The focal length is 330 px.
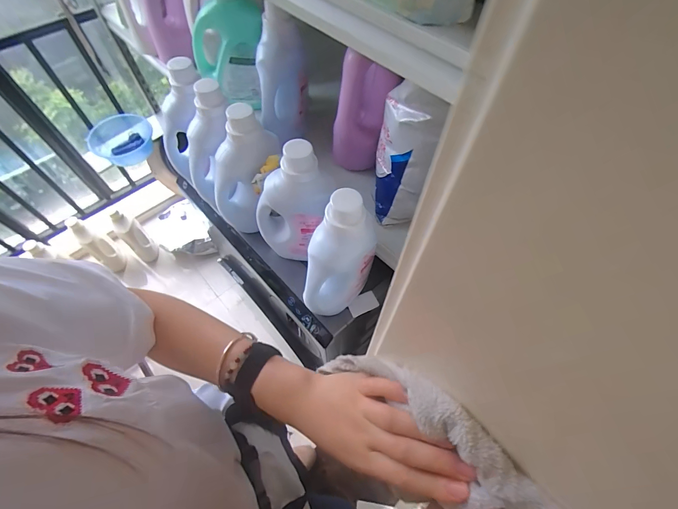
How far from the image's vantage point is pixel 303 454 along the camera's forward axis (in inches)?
47.50

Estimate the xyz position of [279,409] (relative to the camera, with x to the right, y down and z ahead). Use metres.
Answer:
(-0.060, 0.158, 0.332)

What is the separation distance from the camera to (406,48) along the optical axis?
35.5cm

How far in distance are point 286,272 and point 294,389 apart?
427mm

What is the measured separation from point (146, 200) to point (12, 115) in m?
0.61

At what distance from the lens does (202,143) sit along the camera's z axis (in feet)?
2.12

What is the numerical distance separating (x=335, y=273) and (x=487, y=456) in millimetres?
345

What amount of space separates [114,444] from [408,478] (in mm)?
206

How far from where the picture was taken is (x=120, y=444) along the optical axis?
21.6 centimetres

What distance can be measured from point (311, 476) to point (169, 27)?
61.44 inches

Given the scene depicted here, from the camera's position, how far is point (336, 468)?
1200 mm

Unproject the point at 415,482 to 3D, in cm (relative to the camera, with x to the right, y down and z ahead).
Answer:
(5.7, 16.9, 24.2)

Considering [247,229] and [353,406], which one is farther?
[247,229]

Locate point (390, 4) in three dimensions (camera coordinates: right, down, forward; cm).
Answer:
(5.1, -24.6, 32.2)

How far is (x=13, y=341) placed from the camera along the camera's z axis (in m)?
0.22

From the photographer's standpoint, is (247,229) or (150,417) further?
(247,229)

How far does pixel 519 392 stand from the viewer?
532 millimetres

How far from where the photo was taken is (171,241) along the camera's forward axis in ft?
5.68

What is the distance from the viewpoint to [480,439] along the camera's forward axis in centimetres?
21.7

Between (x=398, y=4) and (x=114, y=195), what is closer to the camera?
(x=398, y=4)

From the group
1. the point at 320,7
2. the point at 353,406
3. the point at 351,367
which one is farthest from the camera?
the point at 320,7

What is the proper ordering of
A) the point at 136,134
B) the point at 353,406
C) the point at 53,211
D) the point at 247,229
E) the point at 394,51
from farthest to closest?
the point at 53,211
the point at 136,134
the point at 247,229
the point at 394,51
the point at 353,406
